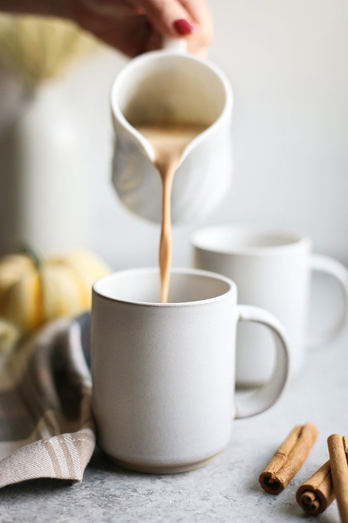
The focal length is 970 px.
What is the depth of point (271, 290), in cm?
67.4
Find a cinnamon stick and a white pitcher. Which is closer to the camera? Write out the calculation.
Cinnamon stick: at (288, 458), depth ≈ 56.5 cm
White pitcher: at (172, 103), depth ≈ 67.9 cm
Depths: 56.5 < 67.9
Closer: cinnamon stick
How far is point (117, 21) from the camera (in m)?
0.754
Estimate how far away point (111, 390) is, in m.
0.563
